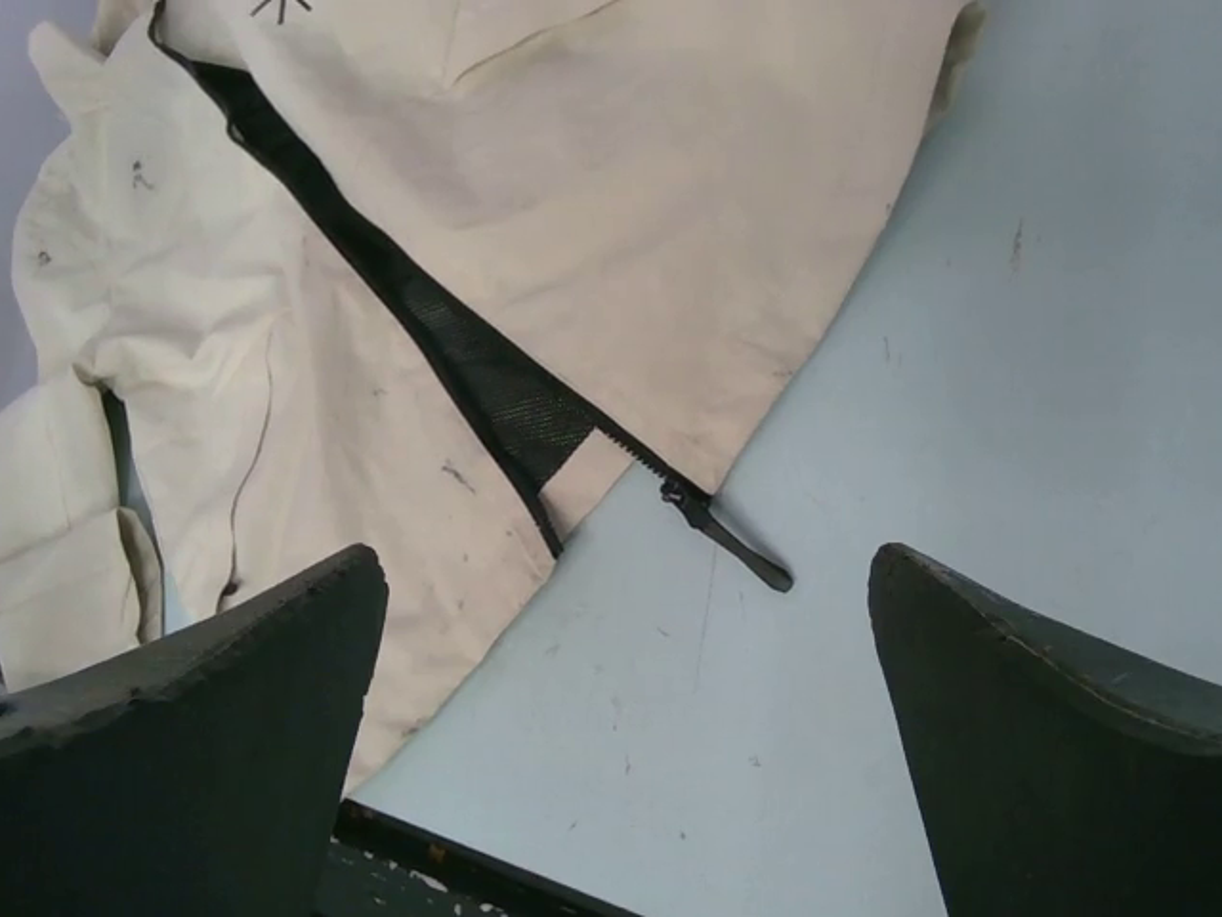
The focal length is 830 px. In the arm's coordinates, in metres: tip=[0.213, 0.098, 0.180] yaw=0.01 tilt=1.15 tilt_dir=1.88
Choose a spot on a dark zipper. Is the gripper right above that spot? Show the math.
Dark zipper: pixel (678, 491)
Going straight down, the gripper lands at: (905, 580)
Offset right in the picture ≈ -0.089 m
Offset up in the picture ≈ 0.039 m
Picture right, in the arm's axes = (cos(yaw), sin(yaw)) = (cos(0.01), sin(0.01)) = (1.000, 0.010)
Picture up, in the arm's axes = (-sin(yaw), cos(yaw)) = (-0.010, 1.000)
Move = offset right × picture right + offset up × picture up = -0.089 × (1.000, 0.010) + 0.039 × (-0.010, 1.000) = (-0.089, 0.038) m
Target = tip + move = (0.213, 0.098) + (-0.089, 0.038) = (0.124, 0.136) m
Length of the move = √((-0.089)² + 0.038²) = 0.097 m
Lined up (within 0.02 m)? 0.097 ≥ 0.02, so no
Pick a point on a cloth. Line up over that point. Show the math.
Cloth: pixel (629, 161)
Going straight down, the gripper lands at: (905, 580)
Offset right in the picture ≈ -0.102 m
Offset up in the picture ≈ 0.186 m
Picture right, in the arm's axes = (cos(yaw), sin(yaw)) = (cos(0.01), sin(0.01)) = (1.000, 0.010)
Picture up, in the arm's axes = (-sin(yaw), cos(yaw)) = (-0.010, 1.000)
Move = offset right × picture right + offset up × picture up = -0.102 × (1.000, 0.010) + 0.186 × (-0.010, 1.000) = (-0.104, 0.185) m
Target = tip + move = (0.213, 0.098) + (-0.104, 0.185) = (0.109, 0.283) m
Length of the move = √((-0.104)² + 0.185²) = 0.212 m
Lined up before moving (within 0.02 m)? 0.212 ≥ 0.02, so no
